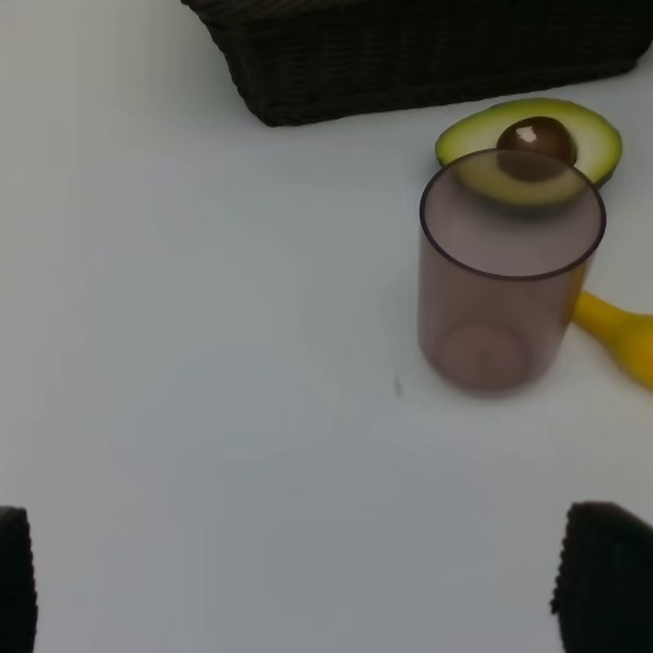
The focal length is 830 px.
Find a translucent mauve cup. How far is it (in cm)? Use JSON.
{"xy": [509, 244], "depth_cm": 34.4}
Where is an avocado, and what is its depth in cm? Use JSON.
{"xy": [561, 131], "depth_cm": 41.3}
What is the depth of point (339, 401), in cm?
37.4
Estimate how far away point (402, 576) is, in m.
0.327
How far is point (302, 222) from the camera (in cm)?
43.8
